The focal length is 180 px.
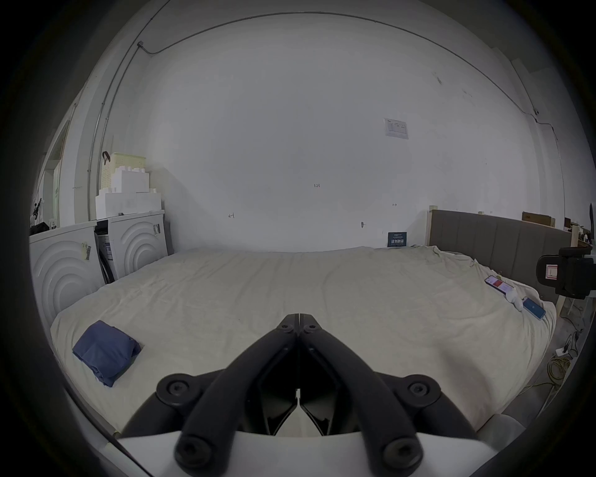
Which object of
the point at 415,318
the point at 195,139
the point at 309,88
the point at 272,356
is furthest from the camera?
the point at 195,139

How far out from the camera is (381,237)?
126.2 centimetres

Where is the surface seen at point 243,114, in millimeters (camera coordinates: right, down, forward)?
(-430, -974, 1110)

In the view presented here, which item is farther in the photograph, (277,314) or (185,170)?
(185,170)

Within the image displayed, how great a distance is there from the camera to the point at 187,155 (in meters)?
1.179

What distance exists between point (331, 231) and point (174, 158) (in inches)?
58.16

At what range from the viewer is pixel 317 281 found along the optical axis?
2.315 ft

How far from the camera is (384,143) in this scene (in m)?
1.125

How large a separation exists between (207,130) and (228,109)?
0.245m

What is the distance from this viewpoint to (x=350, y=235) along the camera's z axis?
1.265 m

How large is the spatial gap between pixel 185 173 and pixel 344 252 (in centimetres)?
140.2

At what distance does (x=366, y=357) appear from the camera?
31.5 centimetres

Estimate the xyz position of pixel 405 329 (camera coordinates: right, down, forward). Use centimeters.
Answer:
(29.1, 24.7, 38.0)

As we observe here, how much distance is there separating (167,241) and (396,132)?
7.057 ft

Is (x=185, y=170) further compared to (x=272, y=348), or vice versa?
(x=185, y=170)

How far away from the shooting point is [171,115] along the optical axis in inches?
43.09

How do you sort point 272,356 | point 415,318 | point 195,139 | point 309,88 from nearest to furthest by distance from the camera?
point 272,356
point 415,318
point 309,88
point 195,139

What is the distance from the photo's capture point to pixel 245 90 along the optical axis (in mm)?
1060

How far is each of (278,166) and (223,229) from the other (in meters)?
0.632

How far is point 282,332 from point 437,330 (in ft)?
1.678

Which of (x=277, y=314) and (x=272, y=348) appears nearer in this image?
(x=272, y=348)

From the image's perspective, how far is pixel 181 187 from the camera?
4.039ft

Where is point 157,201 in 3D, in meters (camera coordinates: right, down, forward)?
(-1.159, -0.310, 1.122)
